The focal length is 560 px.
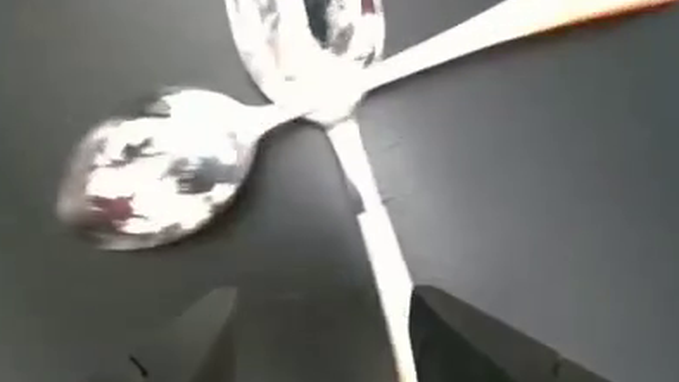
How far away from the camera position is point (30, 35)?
0.168 metres

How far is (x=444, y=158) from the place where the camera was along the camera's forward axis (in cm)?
17.0

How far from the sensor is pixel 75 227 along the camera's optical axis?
16.3 cm

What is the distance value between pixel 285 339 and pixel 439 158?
70 millimetres

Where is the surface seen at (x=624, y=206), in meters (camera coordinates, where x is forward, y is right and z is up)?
(0.171, 0.081, -0.005)

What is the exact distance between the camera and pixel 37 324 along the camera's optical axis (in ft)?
0.526

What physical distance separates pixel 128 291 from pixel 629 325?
0.482 feet

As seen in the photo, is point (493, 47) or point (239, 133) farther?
point (493, 47)

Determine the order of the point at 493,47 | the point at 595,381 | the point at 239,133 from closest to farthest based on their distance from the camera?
1. the point at 595,381
2. the point at 239,133
3. the point at 493,47

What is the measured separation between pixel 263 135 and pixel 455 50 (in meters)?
0.060

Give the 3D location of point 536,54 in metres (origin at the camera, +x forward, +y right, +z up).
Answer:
(0.174, 0.057, 0.040)

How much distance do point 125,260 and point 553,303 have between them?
5.02 inches

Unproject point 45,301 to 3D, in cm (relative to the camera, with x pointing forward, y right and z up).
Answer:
(16.1, -9.1, -3.4)

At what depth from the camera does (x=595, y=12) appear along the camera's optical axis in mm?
167

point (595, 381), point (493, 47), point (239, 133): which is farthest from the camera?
point (493, 47)

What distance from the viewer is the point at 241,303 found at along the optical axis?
0.537 feet

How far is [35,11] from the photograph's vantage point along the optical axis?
16.8cm

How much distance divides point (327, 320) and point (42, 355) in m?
0.089

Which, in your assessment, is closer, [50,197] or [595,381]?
[595,381]

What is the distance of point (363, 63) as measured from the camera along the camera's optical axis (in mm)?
159

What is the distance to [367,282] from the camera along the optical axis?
16.6cm

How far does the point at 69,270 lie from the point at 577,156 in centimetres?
15.6
